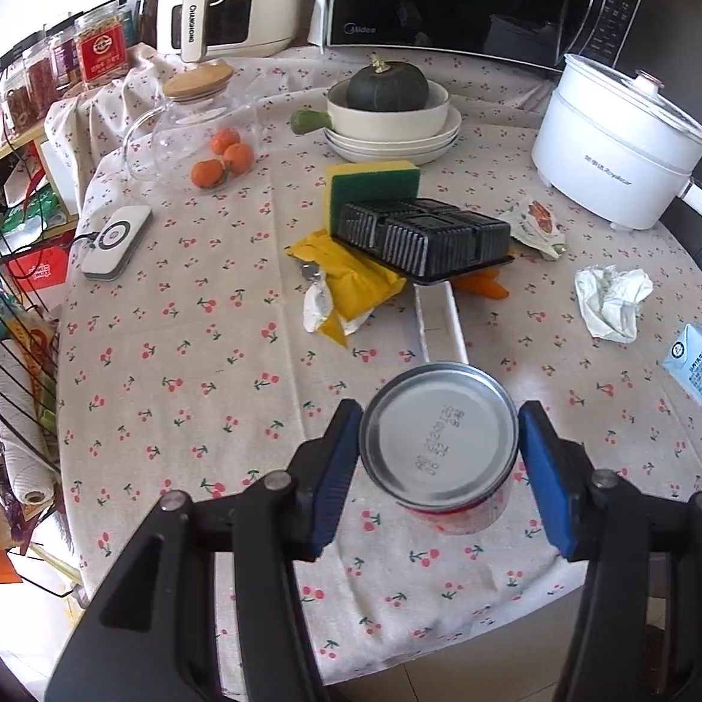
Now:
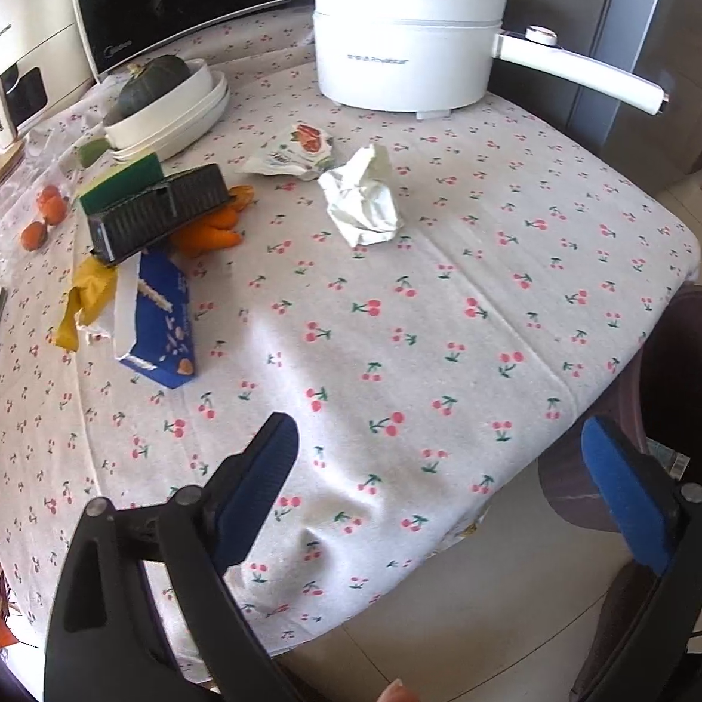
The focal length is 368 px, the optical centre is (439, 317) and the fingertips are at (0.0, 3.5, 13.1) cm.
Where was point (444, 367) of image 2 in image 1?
[650, 443]
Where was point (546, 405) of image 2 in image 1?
[695, 479]
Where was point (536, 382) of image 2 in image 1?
[691, 464]
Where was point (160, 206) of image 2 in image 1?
[469, 246]
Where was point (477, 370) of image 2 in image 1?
[665, 449]
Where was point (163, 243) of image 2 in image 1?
[456, 278]
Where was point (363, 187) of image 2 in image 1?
[630, 303]
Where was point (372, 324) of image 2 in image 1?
[609, 402]
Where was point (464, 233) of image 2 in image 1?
[655, 347]
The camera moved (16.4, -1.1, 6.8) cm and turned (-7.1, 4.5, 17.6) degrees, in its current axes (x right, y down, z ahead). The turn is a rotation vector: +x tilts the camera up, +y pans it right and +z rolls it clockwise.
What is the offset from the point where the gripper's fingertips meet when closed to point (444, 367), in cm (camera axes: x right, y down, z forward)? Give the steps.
In image 1: (650, 443)
Lens distortion: too large to triangulate
Depth by eye: about 20.2 cm
Right of the camera = (x - centre x) * depth / focal length = (444 - 439) * 20.2 / 368 = 0.3 cm
Down from the camera = (y - centre y) * depth / focal length = (367 - 317) * 20.2 / 368 = 2.7 cm
Offset = (right, down, depth) - fingertips = (0.3, 2.7, 20.2) - (0.0, 3.5, 13.1) = (0.3, -0.8, 7.1) cm
Would the fingertips close on that exact spot? no
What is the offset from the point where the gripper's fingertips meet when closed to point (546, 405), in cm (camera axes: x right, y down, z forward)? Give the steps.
In image 1: (695, 479)
Lens distortion: too large to triangulate
Depth by eye: about 19.3 cm
Right of the camera: about 5.9 cm
Down from the camera: about 4.8 cm
Offset = (right, down, depth) - fingertips = (5.9, 4.8, 19.3) - (0.0, 3.5, 13.1) = (5.9, 1.3, 6.2) cm
Would the fingertips close on that exact spot? no
